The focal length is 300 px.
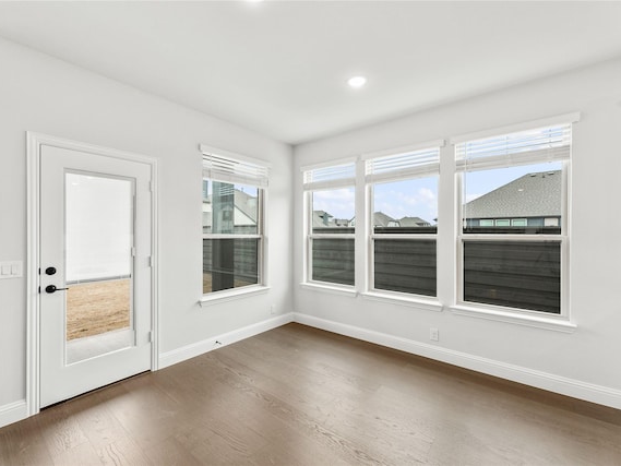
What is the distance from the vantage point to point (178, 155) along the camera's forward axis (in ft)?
10.5

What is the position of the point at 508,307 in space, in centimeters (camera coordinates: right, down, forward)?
(198, 75, 311)

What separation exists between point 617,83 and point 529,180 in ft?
2.98

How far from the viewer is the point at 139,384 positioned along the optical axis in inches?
107

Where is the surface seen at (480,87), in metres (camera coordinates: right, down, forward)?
(1.62, -1.39, 2.94)

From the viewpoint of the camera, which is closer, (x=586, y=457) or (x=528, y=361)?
(x=586, y=457)

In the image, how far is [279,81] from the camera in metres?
2.76

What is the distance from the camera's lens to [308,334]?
416 cm

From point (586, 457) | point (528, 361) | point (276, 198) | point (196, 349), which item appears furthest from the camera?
point (276, 198)

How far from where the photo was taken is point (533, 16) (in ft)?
6.55

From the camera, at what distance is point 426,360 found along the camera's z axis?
3.37 metres

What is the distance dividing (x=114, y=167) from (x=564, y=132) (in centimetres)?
407

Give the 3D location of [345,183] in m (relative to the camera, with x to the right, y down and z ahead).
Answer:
(0.48, -0.68, 4.20)

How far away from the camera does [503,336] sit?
9.84 feet

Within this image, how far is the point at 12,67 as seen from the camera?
7.04 ft

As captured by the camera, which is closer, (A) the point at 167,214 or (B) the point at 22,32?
(B) the point at 22,32

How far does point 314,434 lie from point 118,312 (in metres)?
2.07

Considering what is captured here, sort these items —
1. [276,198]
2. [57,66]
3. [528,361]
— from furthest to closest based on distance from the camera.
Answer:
[276,198] > [528,361] > [57,66]

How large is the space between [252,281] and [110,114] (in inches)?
102

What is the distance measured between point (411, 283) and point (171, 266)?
2789mm

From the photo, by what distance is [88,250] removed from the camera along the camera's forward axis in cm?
255

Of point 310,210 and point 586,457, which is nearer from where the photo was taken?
point 586,457

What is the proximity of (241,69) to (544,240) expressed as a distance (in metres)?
3.17
